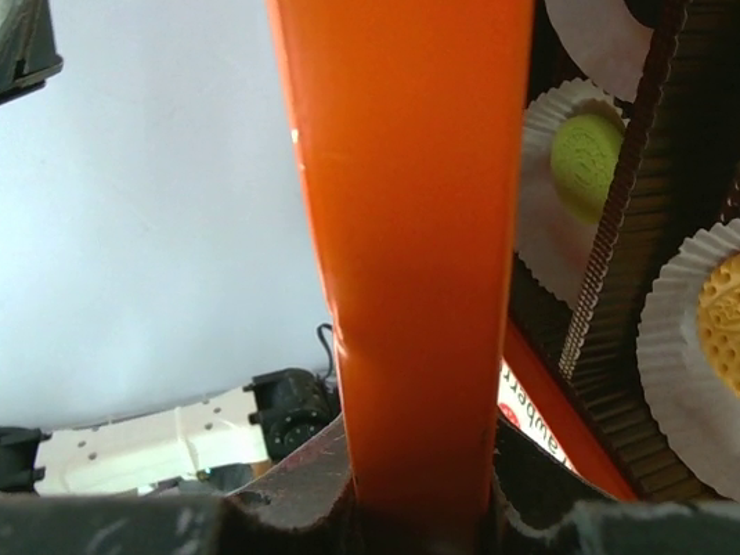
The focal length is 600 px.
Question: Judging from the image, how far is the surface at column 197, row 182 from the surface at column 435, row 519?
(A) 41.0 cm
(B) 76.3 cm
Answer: B

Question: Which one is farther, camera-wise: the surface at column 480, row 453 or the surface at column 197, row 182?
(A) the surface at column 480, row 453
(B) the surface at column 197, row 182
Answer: B

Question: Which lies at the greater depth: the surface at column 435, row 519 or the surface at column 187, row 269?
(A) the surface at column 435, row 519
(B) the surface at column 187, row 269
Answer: B

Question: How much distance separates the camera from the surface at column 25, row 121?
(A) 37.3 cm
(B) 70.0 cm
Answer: B

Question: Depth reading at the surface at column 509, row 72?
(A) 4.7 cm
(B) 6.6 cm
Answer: A

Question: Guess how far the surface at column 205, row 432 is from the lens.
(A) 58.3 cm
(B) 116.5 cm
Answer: A

